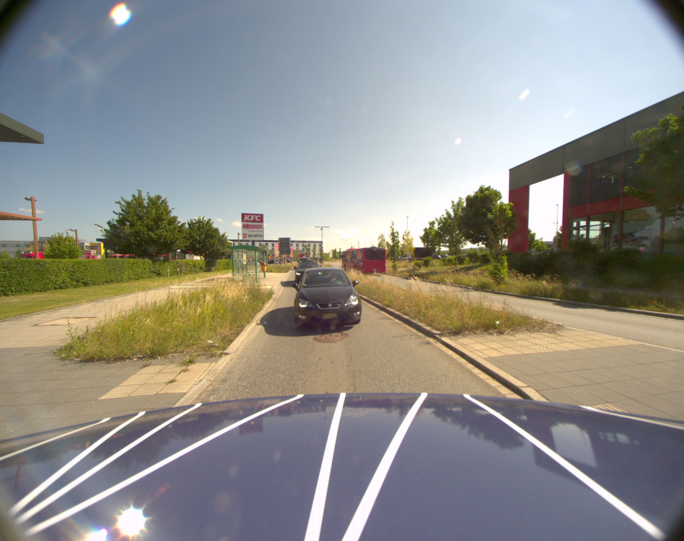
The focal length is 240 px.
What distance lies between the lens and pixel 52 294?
10.5 m

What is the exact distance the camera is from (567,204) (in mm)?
22892

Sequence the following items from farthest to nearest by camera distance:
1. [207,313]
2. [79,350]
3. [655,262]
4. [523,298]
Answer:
[655,262] → [523,298] → [207,313] → [79,350]

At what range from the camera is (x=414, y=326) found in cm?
585

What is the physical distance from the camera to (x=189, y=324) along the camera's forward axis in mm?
5817

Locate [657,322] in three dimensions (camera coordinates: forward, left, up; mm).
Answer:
(6720, -8781, -1373)

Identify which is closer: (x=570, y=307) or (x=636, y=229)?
(x=570, y=307)

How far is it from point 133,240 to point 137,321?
54.4 feet

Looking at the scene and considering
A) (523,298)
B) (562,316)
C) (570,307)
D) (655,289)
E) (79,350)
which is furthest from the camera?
(655,289)

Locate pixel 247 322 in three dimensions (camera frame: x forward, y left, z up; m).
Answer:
(6.22, 2.48, -1.28)

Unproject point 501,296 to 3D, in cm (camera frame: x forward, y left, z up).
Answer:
(1194, -787, -116)

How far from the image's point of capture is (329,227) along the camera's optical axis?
41.0m

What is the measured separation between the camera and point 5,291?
898cm

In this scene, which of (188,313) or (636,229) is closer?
(188,313)

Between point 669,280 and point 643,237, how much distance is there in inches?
388

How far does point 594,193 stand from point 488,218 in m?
9.29

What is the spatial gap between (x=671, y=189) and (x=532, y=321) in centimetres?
1190

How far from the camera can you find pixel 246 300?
7371mm

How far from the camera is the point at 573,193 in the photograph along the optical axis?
2239cm

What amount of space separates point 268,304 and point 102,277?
1087 cm

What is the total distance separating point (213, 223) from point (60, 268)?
19.6m

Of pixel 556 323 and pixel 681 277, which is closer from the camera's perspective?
pixel 556 323

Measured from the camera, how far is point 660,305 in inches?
309
